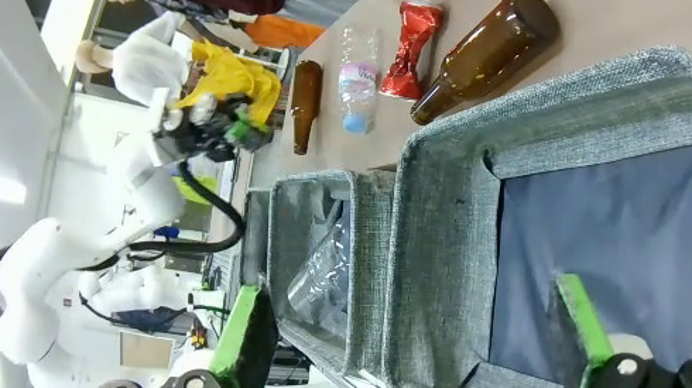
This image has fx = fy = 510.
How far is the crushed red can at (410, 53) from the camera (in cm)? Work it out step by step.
Actual span ≈ 11.7 cm
Endpoints: (400, 97), (424, 1)
Span in the image = sqrt((424 - 400)^2 + (97 - 1)^2) = 99 px
Depth = focal length * actual span / span in the image = 510 * 11.7 / 99 = 60.3 cm
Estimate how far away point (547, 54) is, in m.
0.422
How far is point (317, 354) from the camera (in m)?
0.564
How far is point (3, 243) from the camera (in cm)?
347.9
